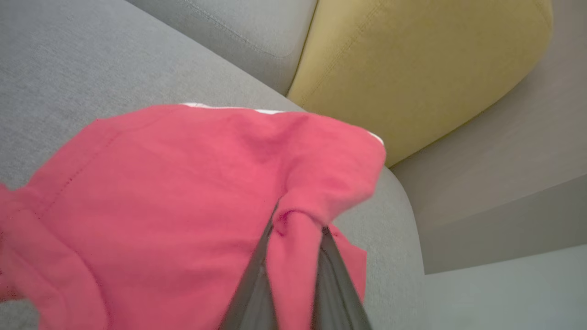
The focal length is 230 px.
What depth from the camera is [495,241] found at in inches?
16.63

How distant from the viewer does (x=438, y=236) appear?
445mm

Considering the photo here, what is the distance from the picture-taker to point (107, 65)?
21.4cm

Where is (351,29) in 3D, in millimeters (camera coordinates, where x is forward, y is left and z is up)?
(359, -92, 249)

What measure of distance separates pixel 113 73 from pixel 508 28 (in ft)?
1.679

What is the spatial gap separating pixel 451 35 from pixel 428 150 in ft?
0.803

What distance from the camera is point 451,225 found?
0.414 m

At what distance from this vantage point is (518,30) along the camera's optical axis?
1.021 ft

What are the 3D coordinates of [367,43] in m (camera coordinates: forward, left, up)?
(0.353, -0.116, 0.221)

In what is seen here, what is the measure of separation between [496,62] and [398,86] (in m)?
0.148

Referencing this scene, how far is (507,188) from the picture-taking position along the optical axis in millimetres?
351

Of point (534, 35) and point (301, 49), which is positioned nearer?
point (534, 35)

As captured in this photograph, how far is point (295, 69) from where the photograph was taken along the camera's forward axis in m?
0.526

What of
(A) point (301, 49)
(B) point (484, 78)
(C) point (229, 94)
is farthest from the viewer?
(A) point (301, 49)

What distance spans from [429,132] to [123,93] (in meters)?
0.508

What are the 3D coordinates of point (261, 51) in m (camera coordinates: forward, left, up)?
(0.461, 0.066, 0.271)

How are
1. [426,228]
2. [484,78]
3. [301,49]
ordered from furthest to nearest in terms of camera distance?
[301,49] > [426,228] > [484,78]

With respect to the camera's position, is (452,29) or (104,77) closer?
(104,77)

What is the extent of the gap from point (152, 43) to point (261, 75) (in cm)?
24.1

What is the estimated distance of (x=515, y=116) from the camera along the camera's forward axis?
380mm

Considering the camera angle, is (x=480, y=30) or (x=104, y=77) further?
(x=480, y=30)

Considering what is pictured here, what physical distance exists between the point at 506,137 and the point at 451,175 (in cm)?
10.7

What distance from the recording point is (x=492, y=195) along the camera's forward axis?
0.366 m
